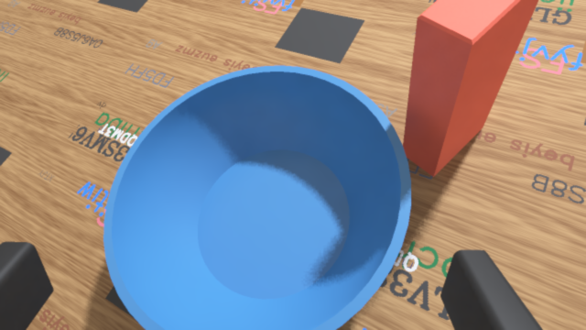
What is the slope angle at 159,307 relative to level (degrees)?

approx. 69 deg

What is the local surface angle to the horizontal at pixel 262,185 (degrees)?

approx. 0 deg

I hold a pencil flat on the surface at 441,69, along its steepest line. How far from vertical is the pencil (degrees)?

approx. 0 deg

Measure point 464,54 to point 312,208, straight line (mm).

approx. 89 millimetres

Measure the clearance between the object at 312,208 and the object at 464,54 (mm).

approx. 11 millimetres

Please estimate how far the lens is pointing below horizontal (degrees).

approx. 59 deg

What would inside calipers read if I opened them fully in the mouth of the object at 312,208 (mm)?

approx. 109 millimetres

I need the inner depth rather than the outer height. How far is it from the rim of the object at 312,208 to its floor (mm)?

approx. 34 millimetres

